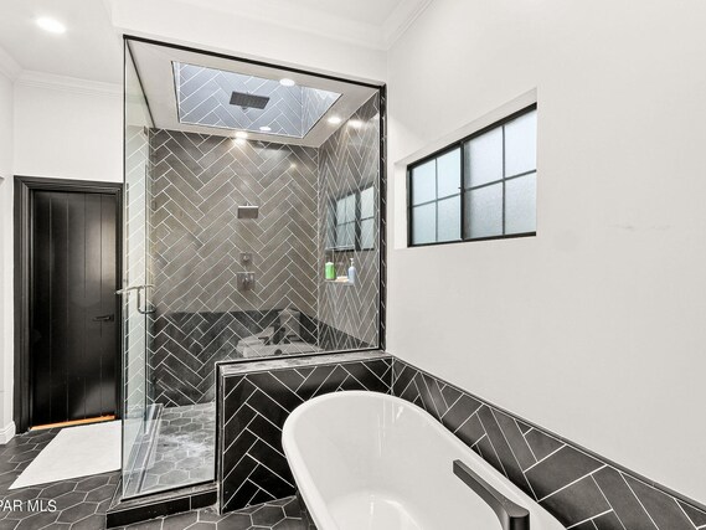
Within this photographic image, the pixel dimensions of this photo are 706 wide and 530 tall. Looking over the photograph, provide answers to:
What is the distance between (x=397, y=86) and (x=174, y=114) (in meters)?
1.77

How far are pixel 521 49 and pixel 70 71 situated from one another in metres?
3.47

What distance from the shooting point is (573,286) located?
127 cm

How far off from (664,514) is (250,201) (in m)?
3.08

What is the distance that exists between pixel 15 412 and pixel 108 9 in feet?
10.2

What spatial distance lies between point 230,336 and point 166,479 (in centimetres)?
115

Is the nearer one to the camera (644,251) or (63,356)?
(644,251)

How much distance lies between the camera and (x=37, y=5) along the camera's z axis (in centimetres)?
244

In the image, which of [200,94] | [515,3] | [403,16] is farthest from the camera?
[200,94]

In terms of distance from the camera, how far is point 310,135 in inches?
131

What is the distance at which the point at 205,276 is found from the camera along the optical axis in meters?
3.22

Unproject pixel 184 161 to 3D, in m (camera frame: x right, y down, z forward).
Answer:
(-1.38, -0.85, 3.20)

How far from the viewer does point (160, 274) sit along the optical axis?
10.1 feet

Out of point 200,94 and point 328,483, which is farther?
point 200,94

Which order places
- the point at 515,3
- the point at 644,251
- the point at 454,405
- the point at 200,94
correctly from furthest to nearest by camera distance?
the point at 200,94
the point at 454,405
the point at 515,3
the point at 644,251

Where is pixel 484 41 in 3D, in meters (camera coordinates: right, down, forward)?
(0.59, -1.01, 1.70)

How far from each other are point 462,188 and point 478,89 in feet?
1.61

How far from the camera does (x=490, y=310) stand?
65.2 inches

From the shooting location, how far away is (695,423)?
0.93 metres

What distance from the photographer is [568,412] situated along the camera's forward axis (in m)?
1.28

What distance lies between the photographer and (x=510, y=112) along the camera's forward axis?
166cm

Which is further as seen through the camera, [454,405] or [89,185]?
[89,185]

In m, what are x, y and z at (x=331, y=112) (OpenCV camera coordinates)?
(-0.17, -1.23, 3.09)
